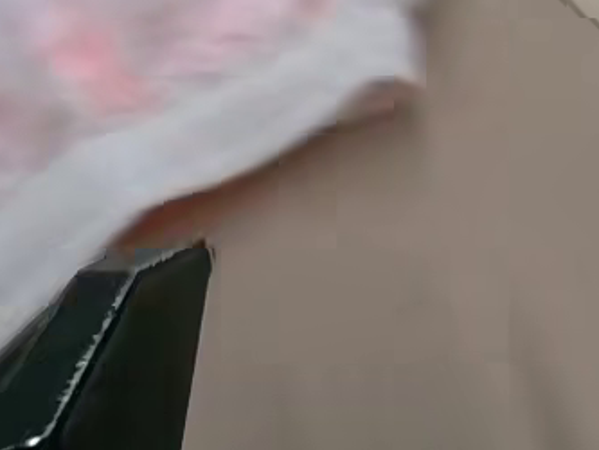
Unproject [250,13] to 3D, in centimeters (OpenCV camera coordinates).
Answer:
(-1.5, -6.9, 23.3)

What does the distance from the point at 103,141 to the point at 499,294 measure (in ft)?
0.407

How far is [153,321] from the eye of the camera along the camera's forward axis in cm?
7.8

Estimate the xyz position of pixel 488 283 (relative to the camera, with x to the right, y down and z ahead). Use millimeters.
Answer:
(58, 18, 214)

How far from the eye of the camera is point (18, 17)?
8.74 inches

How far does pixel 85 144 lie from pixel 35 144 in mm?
13

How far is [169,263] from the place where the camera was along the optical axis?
3.39 inches

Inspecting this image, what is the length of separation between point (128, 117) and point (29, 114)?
0.086ft

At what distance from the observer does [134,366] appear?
0.237 ft

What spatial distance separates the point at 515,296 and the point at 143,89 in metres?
0.128

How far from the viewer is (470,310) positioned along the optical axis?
21.0 centimetres

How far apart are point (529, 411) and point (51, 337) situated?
0.163 meters

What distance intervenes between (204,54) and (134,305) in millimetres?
163

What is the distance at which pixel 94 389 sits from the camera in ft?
0.210

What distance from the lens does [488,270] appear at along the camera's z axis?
21.6cm

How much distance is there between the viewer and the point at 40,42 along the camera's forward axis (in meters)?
0.219

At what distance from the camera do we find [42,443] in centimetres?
5.9

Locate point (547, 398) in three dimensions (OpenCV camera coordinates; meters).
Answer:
(0.072, 0.051, 0.201)
